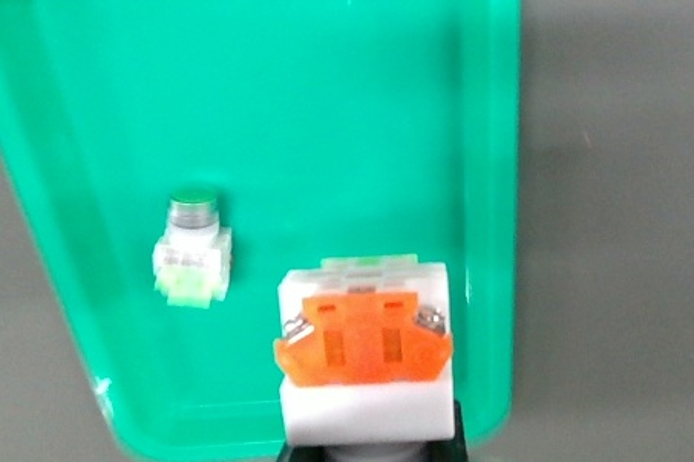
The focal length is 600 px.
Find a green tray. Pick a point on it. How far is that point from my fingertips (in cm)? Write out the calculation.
Where the fingertips would meet: pixel (382, 460), depth ~ 16.4 cm
Green tray: pixel (308, 65), depth ~ 31.3 cm
Ahead = object depth - fingertip depth = 31.3 - 16.4 = 14.9 cm
Right of the fingertips ~ -4.8 cm
Down from the fingertips ~ -15.3 cm
Distance = sqrt(ahead**2 + right**2 + down**2) = sqrt(14.9**2 + (-4.8)**2 + (-15.3)**2) = 21.9 cm
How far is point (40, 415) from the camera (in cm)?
41.3
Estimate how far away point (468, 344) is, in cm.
39.5
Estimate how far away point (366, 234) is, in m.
0.361
